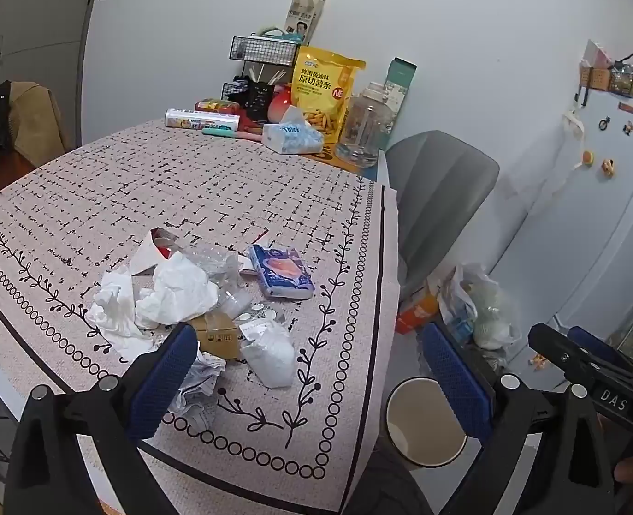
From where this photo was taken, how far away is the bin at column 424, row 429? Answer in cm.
I'd say 68.2 cm.
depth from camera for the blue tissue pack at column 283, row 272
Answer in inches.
Somewhere near 11.5 in.
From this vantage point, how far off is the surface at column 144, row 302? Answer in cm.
19.0 cm.
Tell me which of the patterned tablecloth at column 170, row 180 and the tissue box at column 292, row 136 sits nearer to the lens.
That's the patterned tablecloth.
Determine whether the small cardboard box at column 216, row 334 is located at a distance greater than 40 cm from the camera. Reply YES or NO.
NO
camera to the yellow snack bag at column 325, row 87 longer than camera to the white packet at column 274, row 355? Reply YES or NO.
YES
